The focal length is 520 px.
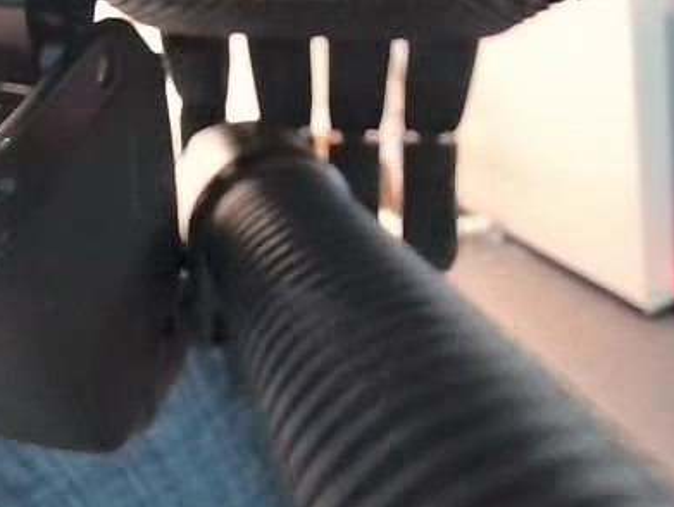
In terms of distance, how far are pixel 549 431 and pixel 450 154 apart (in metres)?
0.09

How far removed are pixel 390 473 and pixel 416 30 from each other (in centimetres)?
6.9

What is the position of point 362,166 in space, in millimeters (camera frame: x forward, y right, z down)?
(125, 6, -21)

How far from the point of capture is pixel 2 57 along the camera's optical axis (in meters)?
0.05

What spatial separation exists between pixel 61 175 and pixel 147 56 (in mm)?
20

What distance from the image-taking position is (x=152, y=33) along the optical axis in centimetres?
10.1

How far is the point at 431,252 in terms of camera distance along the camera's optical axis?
13.3 centimetres

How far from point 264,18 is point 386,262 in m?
0.04

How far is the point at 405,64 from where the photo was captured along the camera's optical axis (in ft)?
0.38

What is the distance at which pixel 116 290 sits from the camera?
2.77 inches

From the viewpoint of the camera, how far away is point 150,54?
0.215 ft

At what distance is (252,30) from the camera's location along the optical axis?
0.08 metres

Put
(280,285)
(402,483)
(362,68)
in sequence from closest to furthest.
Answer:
(402,483) < (280,285) < (362,68)

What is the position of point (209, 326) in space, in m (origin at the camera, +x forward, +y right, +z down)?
(0.087, -0.022, 0.012)

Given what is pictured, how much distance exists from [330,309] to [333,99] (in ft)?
0.23

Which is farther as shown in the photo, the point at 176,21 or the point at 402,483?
the point at 176,21

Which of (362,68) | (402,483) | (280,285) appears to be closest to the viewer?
(402,483)

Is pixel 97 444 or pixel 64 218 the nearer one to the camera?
pixel 64 218

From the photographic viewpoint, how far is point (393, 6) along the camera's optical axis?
0.252ft

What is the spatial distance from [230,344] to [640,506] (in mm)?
49

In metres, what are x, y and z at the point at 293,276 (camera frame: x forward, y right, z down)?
(0.067, -0.006, 0.003)

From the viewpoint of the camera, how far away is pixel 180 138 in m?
0.12

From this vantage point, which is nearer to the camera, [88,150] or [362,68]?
[88,150]
